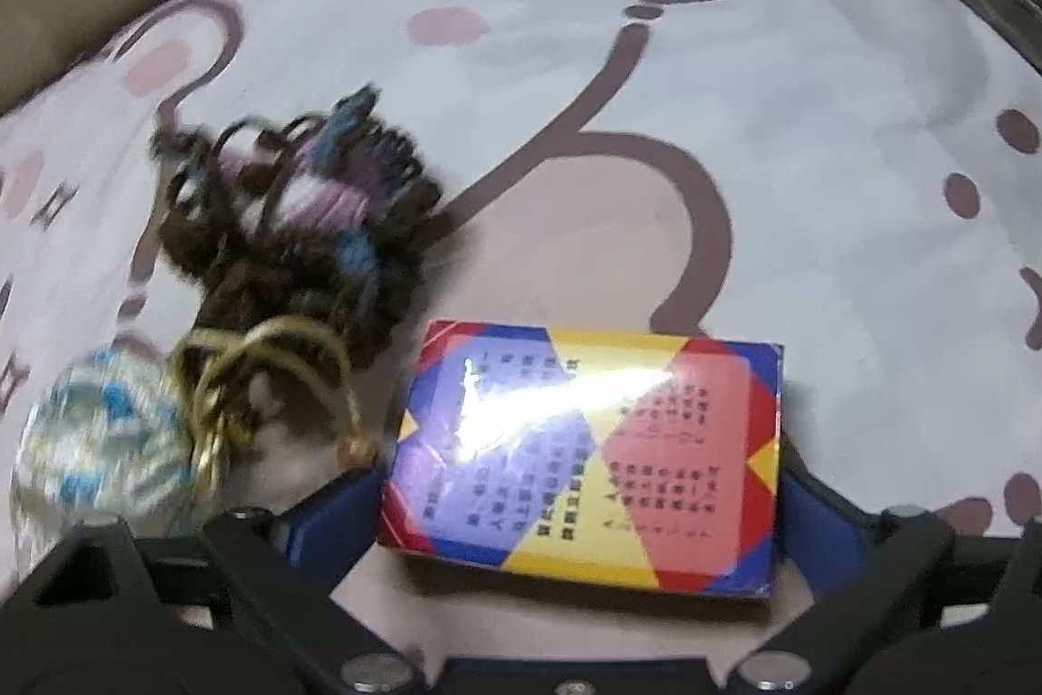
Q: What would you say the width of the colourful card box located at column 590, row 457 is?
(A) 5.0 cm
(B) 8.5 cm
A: A
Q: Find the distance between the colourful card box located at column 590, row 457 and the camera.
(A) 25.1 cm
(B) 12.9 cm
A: B
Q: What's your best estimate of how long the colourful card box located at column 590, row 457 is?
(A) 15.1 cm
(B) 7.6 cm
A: B
